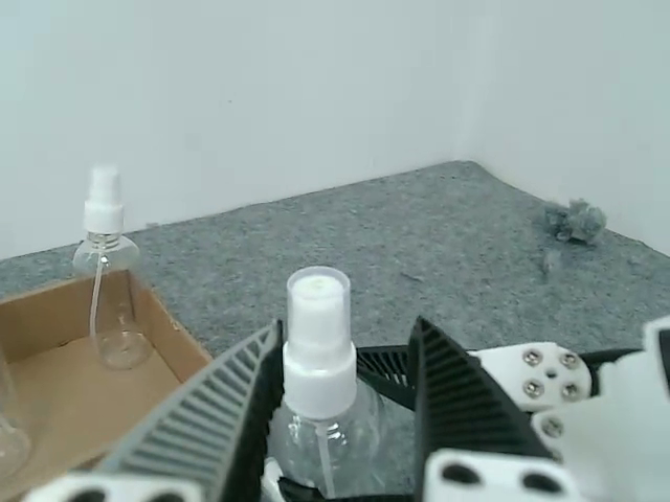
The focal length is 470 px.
### Is the wall at (263, 85) more distant from the camera than 10in?
yep

### Along the viewing direction, how far away is the spot at pixel (450, 474)? (in inches) Digits only.
3

### Depth reading at the spot at pixel (577, 97)? (in inches) Digits only.
26

